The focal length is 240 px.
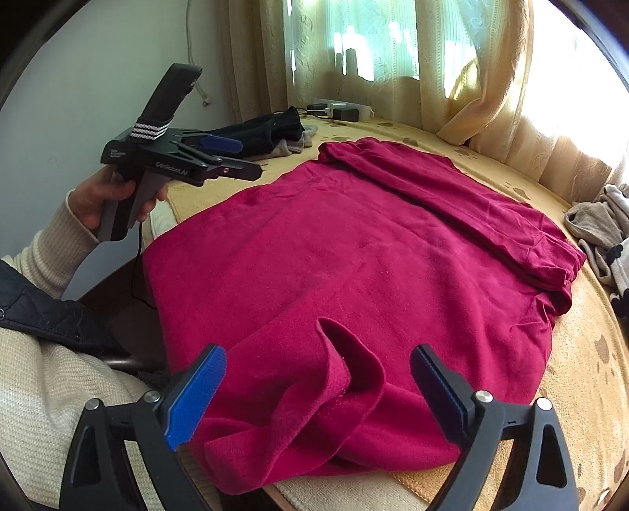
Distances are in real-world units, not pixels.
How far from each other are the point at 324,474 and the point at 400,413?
0.052 m

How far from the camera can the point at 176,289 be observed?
0.194 m

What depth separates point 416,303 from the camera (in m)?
0.174

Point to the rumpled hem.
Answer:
[338,377]

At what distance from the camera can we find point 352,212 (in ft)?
0.841

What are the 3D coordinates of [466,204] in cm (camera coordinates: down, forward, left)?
(-8.9, 24.6, -18.2)

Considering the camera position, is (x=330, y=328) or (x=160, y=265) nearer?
(x=330, y=328)

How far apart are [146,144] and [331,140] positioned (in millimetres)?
394

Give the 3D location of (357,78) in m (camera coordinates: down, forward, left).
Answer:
(-0.629, 0.567, -0.123)

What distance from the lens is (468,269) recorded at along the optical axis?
19.1 cm

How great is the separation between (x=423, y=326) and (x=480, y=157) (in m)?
0.528

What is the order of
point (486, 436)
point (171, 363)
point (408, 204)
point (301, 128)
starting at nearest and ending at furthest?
point (486, 436) < point (171, 363) < point (408, 204) < point (301, 128)

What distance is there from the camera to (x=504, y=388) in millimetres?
119

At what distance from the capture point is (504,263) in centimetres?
19.8

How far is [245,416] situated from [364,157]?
1.179 feet

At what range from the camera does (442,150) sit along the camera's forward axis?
43.4cm

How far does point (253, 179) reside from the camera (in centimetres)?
21.9

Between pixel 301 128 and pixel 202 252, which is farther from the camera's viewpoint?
pixel 301 128
